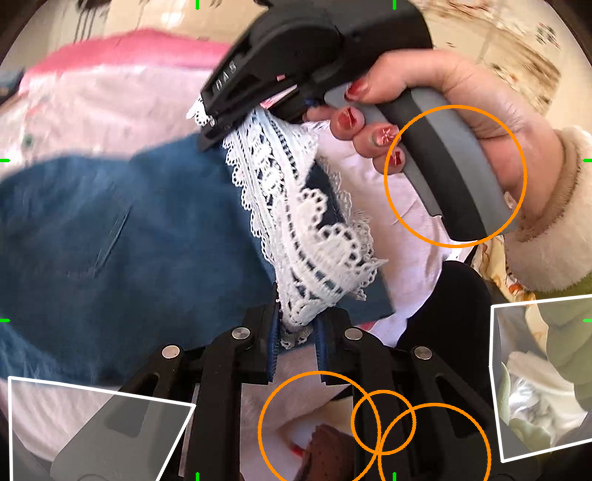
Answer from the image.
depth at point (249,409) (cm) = 11.0
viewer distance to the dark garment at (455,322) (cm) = 21.0
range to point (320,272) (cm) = 8.6
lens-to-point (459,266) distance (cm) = 27.6
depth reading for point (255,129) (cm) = 13.7
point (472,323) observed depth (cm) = 19.9
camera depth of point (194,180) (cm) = 16.4
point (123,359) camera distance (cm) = 7.8
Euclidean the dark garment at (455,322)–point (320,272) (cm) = 23.7
